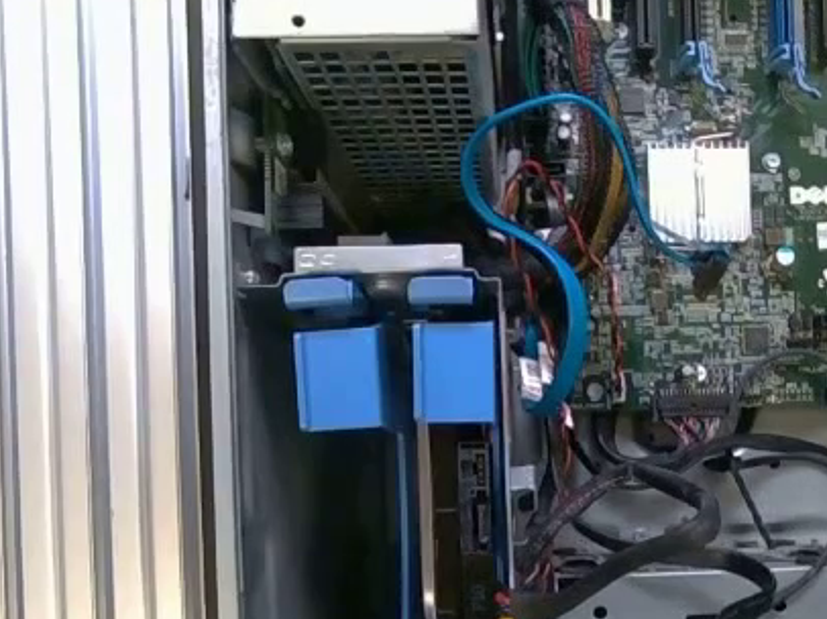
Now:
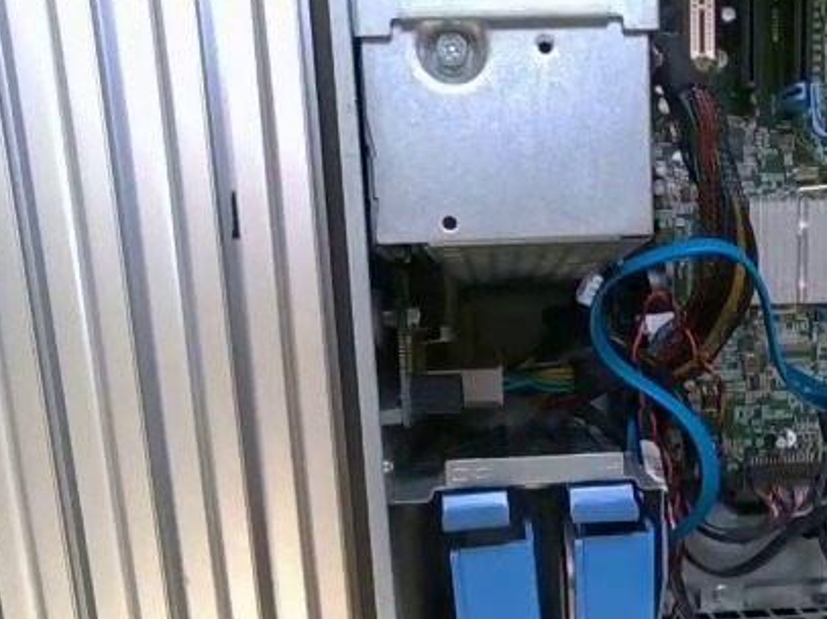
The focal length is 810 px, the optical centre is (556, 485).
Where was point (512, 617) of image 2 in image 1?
[353, 403]
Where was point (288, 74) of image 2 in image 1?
hidden
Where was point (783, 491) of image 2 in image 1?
[693, 422]
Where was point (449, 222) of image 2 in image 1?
[298, 21]
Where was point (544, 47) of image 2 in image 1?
out of view
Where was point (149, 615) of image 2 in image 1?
[72, 538]
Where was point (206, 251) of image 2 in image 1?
[157, 197]
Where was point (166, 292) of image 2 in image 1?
[116, 231]
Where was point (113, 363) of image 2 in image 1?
[62, 294]
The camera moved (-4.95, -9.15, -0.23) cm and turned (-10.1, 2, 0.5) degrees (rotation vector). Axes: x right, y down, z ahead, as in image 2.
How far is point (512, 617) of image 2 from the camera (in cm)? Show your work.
Same point in image 1: (353, 403)
Lens distortion: small
Corrected for the turn = (353, 403) rotated by (10.1, -2, -0.5) degrees = (314, 255)
Shift in y = 255 − 617 = -362 px
Pixels from centre = 255 − 485 = -230 px
Depth = (focal length × move down − pixels from centre × move ahead) / shift = (810 × (-9.15) − (-230) × (-0.23)) / (-362) = (-7411.5 − 52.9) / (-362) = -7464.4 / (-362) = 20.6 cm
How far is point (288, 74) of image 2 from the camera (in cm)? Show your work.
Same point in image 1: hidden, so can't triangulate
Depth by eye ≈ 31.5 cm
